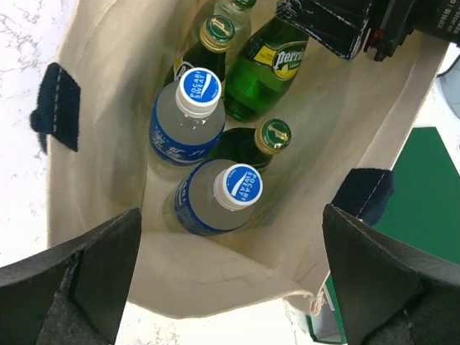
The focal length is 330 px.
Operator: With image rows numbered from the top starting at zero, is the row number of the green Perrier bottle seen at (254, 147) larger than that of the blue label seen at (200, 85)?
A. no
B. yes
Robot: B
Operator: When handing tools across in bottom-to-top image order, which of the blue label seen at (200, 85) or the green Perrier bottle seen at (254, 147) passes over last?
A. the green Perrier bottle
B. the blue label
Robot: B
